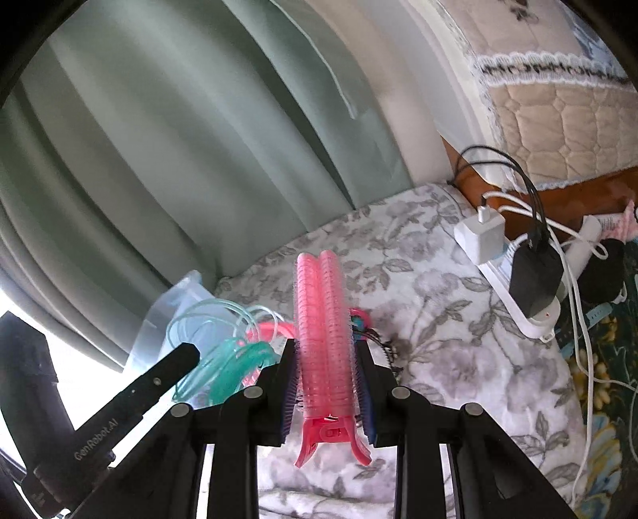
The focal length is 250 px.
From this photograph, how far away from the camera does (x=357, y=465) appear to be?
0.20 meters

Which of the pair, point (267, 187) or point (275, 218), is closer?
point (267, 187)

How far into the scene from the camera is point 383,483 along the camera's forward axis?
0.18m

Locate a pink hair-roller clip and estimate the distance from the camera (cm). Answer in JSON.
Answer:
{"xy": [321, 319], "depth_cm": 10.8}

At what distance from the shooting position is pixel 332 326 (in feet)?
0.35

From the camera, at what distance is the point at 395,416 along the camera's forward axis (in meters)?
0.07

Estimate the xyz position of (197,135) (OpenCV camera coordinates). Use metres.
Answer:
(-0.230, -0.266, 0.345)

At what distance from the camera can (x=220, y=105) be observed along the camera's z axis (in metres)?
0.30

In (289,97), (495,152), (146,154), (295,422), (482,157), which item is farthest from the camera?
(146,154)

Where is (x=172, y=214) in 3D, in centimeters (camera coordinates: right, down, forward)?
(-34.3, -15.2, 46.7)

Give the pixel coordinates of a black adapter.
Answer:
(534, 276)

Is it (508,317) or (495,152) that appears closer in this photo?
(495,152)

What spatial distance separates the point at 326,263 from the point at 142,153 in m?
0.48

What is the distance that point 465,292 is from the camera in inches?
10.36

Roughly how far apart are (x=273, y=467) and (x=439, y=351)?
0.25m

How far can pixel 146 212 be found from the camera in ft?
1.46

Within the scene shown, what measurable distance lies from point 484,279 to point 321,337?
0.823ft

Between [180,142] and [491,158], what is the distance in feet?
1.60

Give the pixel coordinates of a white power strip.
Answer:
(543, 321)

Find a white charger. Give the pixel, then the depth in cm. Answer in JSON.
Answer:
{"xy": [481, 236], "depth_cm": 20.9}

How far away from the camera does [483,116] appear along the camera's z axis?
0.17 meters
